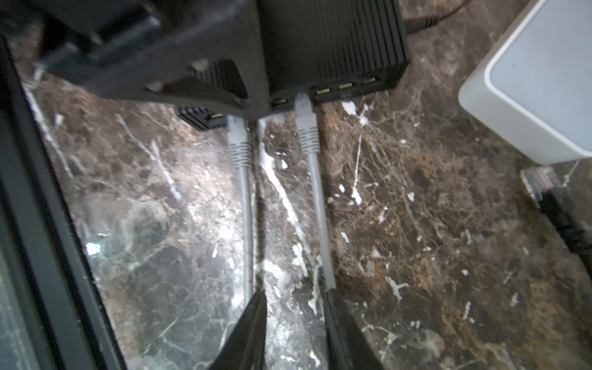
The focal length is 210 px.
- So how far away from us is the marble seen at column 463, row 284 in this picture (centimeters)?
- 12.4 centimeters
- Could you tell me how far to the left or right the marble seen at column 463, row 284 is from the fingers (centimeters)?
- right: 10.2 centimeters
